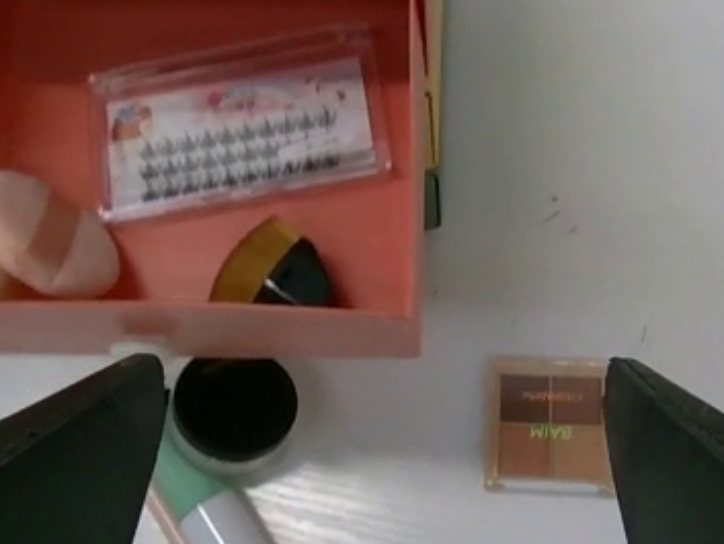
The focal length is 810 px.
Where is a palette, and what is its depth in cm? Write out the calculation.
Location: (548, 423)
Edges: (548, 360), (548, 489)
Size in the image = 489 - 360 = 129 px
Actual size ≈ 6.6 cm
Depth = focal length · actual size / size in the image = 810 · 6.6 / 129 = 41.4 cm
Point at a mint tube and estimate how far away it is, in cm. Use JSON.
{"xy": [214, 526], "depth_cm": 38.9}
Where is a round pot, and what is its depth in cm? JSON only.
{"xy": [232, 411], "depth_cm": 39.8}
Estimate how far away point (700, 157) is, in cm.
47.0
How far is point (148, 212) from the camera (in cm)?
31.1
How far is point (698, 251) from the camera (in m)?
0.449
